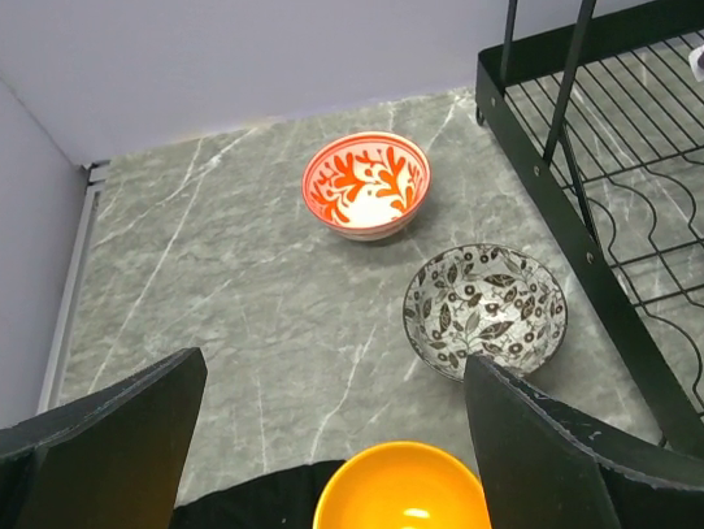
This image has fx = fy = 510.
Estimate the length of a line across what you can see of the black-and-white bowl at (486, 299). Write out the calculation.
Actual size ≈ 11.7 cm
Edge pixels: (403, 317), (565, 304)
Apparent size = sqrt((565 - 403)^2 + (317 - 304)^2) = 163 px
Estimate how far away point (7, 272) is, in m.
0.49
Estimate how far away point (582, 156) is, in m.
0.49
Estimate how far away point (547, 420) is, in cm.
9.4
